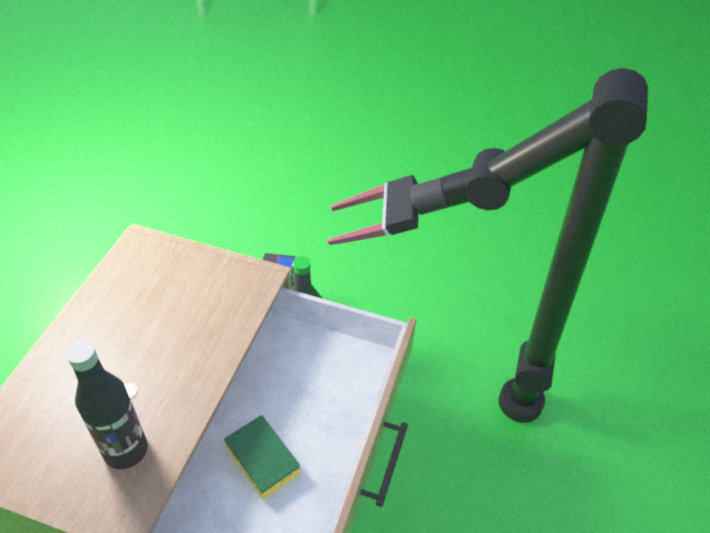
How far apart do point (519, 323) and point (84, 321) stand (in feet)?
2.949

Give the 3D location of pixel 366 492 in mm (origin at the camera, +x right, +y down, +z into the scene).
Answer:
(16, 316, 958)

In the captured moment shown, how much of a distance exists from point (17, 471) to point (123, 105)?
4.361ft

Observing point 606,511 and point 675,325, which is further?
point 675,325

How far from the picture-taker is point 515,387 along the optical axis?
1.313 meters

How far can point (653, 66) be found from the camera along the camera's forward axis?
2.227 metres

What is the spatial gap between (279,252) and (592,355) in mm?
740

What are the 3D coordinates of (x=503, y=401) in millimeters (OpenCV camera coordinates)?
(290, 264, 1337)

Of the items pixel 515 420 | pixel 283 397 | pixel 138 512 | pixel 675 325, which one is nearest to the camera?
pixel 138 512

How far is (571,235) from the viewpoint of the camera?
3.252ft

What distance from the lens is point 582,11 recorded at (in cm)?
245.4

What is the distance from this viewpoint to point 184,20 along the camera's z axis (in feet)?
7.606

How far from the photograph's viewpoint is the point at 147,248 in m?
1.178

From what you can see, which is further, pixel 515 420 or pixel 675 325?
pixel 675 325

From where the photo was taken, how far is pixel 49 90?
2.023 m

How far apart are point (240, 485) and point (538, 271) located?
0.906 m

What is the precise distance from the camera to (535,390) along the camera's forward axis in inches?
49.65
